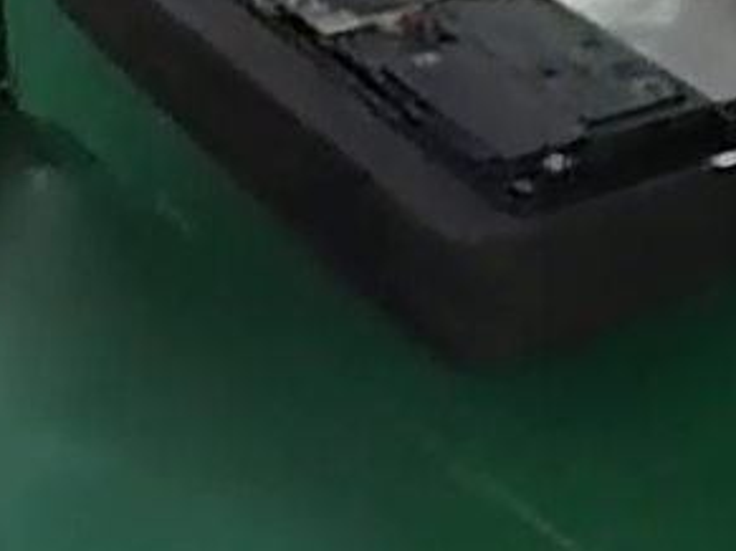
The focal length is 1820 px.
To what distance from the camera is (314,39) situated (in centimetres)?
31.5

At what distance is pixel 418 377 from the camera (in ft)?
0.93

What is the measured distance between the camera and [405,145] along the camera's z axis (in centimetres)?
28.4

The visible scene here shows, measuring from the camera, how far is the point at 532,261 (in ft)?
0.92

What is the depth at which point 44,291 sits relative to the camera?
278 mm

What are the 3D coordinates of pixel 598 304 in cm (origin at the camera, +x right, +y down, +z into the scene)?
(3.7, 0.5, 29.0)

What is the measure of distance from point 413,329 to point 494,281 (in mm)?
14

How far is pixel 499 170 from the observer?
27.6 cm

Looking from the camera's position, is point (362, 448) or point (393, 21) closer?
point (362, 448)

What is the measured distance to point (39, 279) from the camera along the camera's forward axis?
0.913 ft

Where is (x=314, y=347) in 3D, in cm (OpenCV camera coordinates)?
(-0.8, 1.1, 27.6)

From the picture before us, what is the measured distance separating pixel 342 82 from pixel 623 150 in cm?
5.0

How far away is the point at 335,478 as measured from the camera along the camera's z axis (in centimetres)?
28.8

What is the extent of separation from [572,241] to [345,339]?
3.8cm

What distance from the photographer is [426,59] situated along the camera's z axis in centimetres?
30.0

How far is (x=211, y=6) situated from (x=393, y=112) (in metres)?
0.05

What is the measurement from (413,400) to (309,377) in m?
0.02

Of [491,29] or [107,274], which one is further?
[491,29]

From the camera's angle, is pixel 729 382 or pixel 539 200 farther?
pixel 729 382

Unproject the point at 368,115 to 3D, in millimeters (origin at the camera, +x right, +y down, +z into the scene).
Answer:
(0, -26, 292)

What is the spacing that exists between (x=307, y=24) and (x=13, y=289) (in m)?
0.07
